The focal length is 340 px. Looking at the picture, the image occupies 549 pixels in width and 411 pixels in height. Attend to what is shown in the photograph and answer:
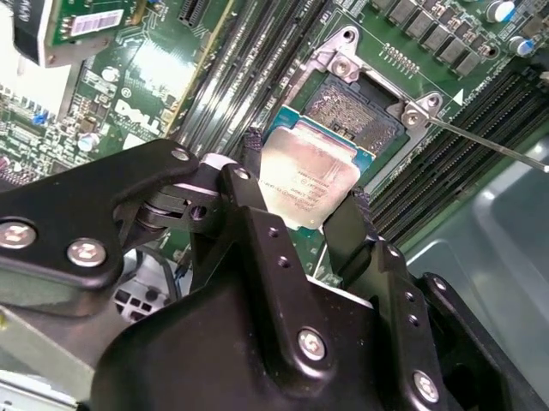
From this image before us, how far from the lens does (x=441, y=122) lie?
0.542 feet

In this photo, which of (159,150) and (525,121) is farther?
(525,121)

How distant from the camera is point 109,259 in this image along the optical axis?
62mm

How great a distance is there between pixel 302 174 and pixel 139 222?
70 mm

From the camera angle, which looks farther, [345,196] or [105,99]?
[105,99]

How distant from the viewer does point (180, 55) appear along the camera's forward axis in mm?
172

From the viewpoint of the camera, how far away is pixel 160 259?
0.236 m

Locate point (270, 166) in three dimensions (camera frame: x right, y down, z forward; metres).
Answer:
(-0.001, -0.016, 0.143)

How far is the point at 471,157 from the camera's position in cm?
18.6

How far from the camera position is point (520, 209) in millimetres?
179

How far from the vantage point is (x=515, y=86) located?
0.167 m

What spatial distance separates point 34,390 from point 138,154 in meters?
0.211

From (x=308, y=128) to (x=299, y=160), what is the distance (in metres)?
0.013

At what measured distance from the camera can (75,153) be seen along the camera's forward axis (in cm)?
20.8

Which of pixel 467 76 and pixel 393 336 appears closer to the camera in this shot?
pixel 393 336

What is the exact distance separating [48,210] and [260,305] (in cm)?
4.5

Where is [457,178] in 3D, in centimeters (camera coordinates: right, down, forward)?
(10.7, -1.5, 19.7)

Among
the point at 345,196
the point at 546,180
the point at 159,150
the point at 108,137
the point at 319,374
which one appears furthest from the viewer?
the point at 108,137

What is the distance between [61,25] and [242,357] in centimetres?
11.3

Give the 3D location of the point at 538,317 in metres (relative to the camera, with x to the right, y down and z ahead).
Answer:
(0.113, 0.048, 0.143)

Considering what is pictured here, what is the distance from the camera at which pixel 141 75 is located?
0.588 feet

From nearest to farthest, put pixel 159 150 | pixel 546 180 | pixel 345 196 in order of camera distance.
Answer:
pixel 159 150 → pixel 345 196 → pixel 546 180

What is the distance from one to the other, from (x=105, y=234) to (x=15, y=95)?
0.170 metres
